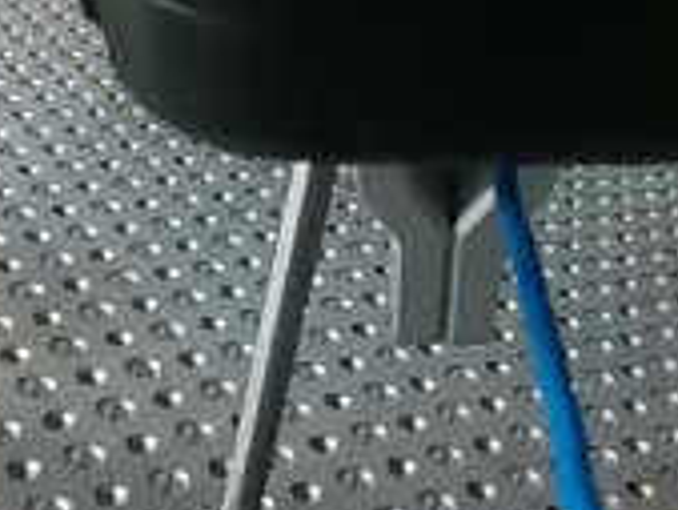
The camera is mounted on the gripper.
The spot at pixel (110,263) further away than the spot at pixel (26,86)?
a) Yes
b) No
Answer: b)
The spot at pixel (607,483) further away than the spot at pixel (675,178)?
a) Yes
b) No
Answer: b)
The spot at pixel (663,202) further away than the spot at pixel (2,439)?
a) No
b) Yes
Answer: b)
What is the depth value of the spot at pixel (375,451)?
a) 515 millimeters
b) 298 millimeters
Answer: b)
